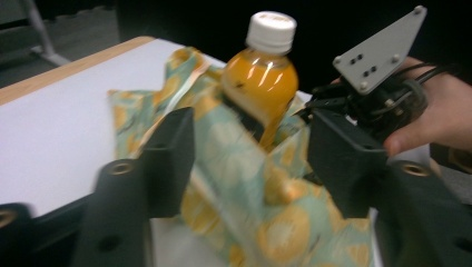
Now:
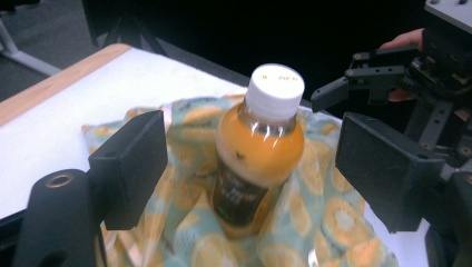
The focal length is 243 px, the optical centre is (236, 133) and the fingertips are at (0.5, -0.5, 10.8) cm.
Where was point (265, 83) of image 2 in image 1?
[263, 20]
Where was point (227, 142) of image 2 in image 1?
[231, 76]
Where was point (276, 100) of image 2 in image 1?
[273, 31]
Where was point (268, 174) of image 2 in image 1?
[265, 103]
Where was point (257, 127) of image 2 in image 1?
[257, 62]
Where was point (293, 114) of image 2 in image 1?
[287, 48]
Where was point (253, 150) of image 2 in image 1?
[252, 80]
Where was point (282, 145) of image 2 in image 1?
[276, 76]
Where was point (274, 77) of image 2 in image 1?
[270, 17]
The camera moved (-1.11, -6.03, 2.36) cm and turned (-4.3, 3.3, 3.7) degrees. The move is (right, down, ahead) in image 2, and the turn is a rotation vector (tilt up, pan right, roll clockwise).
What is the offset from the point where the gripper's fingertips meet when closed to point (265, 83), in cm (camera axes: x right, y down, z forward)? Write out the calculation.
Same point in image 1: (263, 20)
Lens distortion: small
With the camera's turn undone = (263, 20) rotated by (4.3, -3.3, -3.7) degrees = (241, -4)
Parallax in y = -4 − 83 = -87 px
Pixels from centre = -4 − 133 = -137 px
Depth = (focal length × move down − pixels from centre × move ahead) / parallax = (243 × (-6.03) − (-137) × 2.36) / (-87) = (-1465.29 − (-323.32)) / (-87) = -1141.97 / (-87) = 13.1 cm
Right of the camera = (x − centre x) × depth / focal length = (265 − 236) × 13.1 / 243 = 1.6 cm
Down from the camera = (y − centre y) × depth / focal length = (83 − 133) × 13.1 / 243 = -2.7 cm
Offset = (right, down, depth) − fingertips = (1.6, -2.7, 13.1) − (0.5, -0.5, 10.8) = (1.1, -2.2, 2.3) cm
Between the fingers? no
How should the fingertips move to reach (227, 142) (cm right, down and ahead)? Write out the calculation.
Same point in image 1: (231, 76)
Lens distortion: small
With the camera's turn undone = (231, 76) rotated by (4.3, -3.3, -3.7) degrees = (212, 57)
Parallax in y = 57 − 142 = -85 px
Pixels from centre = 57 − 133 = -76 px
Depth = (focal length × move down − pixels from centre × move ahead) / parallax = (243 × (-6.03) − (-76) × 2.36) / (-85) = (-1465.29 − (-179.36)) / (-85) = -1285.93 / (-85) = 15.1 cm
Right of the camera = (x − centre x) × depth / focal length = (227 − 236) × 15.1 / 243 = -0.6 cm
Down from the camera = (y − centre y) × depth / focal length = (142 − 133) × 15.1 / 243 = 0.6 cm
Offset = (right, down, depth) − fingertips = (-0.6, 0.6, 15.1) − (0.5, -0.5, 10.8) = (-1.1, 1.1, 4.3) cm
Between the fingers? no
